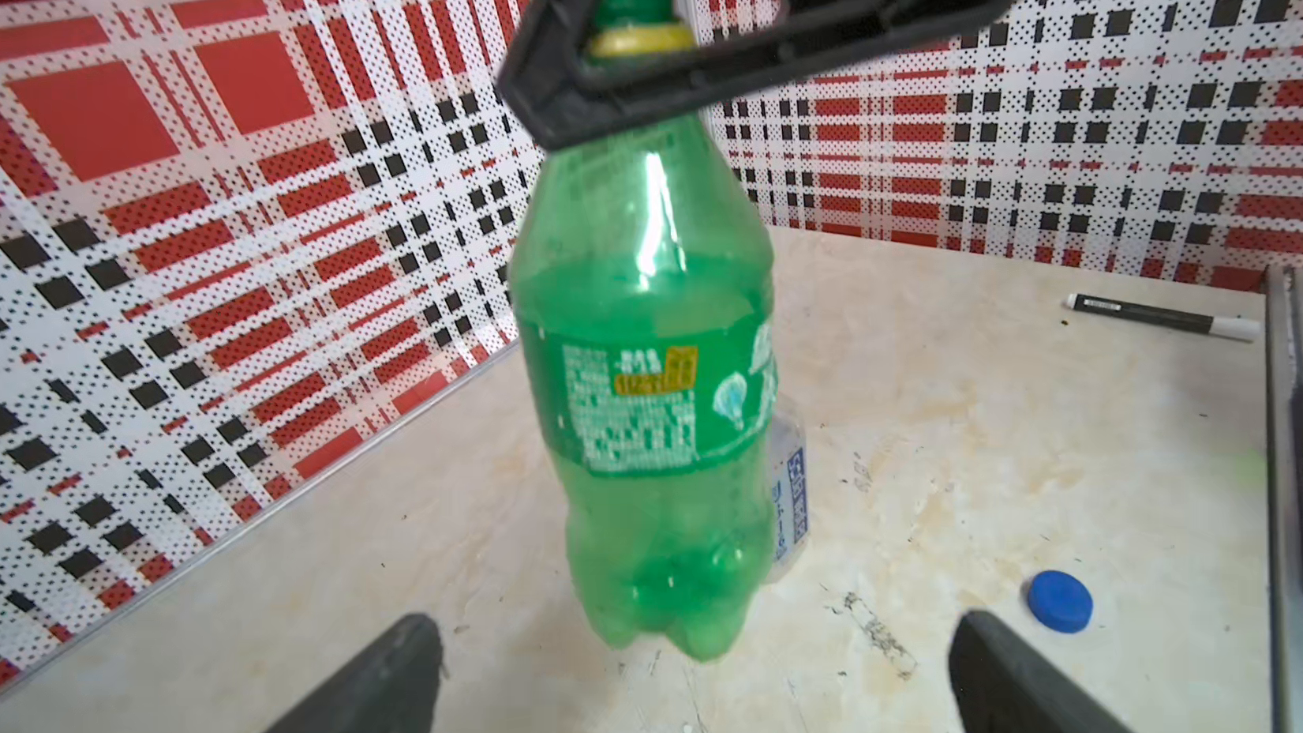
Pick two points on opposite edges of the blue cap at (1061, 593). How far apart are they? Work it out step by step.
Physical size ≈ 3.5 cm
Edges: (1045, 627), (1070, 575)
Size in the image = √((1070 - 1045)² + (627 - 575)²) = 58 px
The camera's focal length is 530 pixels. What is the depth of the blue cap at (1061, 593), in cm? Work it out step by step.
Depth = focal length × physical size / size in the image = 530 × 3.5 / 58 = 32.0 cm
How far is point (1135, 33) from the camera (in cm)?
54.0
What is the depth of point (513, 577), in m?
0.422
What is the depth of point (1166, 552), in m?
0.350
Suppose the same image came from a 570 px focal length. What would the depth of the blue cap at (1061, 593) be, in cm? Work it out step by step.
Depth = focal length × physical size / size in the image = 570 × 3.5 / 58 = 34.4 cm
